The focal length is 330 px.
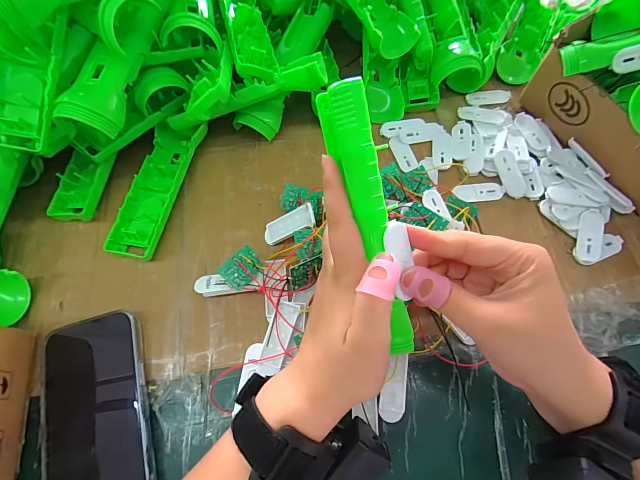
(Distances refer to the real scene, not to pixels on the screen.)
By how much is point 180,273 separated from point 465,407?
0.271 m

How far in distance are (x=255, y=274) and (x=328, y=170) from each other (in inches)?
5.24

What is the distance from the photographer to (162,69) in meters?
0.333

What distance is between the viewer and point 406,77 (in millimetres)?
384

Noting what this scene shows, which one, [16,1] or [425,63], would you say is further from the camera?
[425,63]

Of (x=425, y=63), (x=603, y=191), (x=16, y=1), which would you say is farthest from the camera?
(x=425, y=63)

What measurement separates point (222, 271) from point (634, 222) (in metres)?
0.386

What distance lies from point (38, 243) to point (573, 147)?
534 millimetres

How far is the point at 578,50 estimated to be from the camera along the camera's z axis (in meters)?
0.294

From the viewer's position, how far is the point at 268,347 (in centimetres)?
26.5

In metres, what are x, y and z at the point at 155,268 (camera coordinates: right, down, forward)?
(-0.151, 0.027, 0.316)

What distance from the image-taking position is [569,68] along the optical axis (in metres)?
0.301

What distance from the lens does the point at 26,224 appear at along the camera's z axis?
1.137 feet

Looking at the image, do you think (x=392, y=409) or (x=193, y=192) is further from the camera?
(x=193, y=192)

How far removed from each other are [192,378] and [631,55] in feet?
1.515

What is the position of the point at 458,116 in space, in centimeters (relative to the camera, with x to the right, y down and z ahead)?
(15.5, -13.7, 37.1)

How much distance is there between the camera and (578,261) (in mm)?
289

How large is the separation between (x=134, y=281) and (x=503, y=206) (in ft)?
1.172

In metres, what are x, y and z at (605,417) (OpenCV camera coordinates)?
(0.155, 0.097, 0.170)

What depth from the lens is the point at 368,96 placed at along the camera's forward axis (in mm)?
371

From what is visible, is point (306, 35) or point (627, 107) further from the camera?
point (306, 35)

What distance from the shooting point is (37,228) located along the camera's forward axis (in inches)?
13.50

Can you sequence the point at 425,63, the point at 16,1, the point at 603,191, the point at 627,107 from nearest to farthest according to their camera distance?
the point at 16,1 → the point at 627,107 → the point at 603,191 → the point at 425,63
